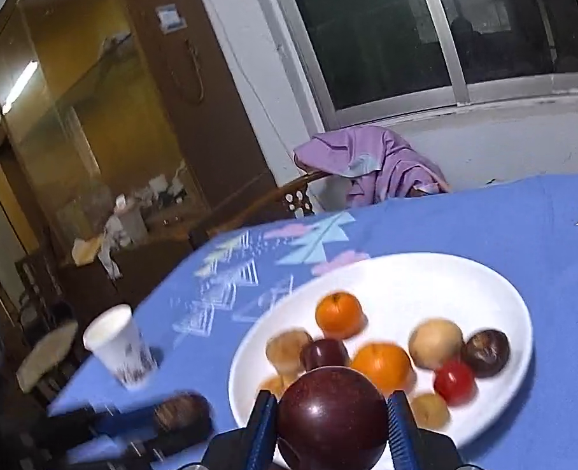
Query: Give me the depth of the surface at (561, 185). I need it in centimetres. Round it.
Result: 47
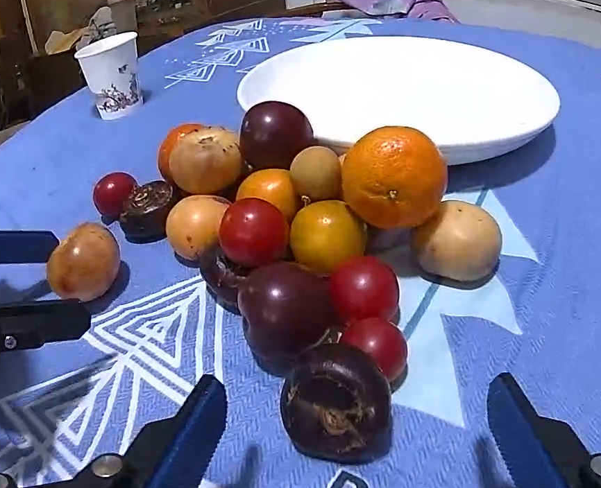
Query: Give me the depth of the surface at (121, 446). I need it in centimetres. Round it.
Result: 15
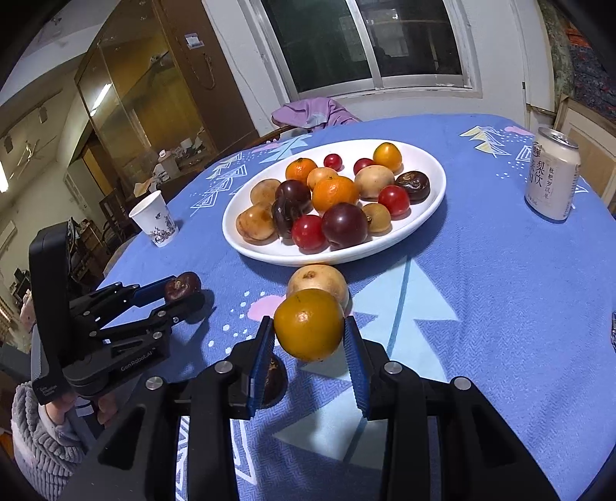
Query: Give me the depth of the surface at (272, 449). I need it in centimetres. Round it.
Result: 11
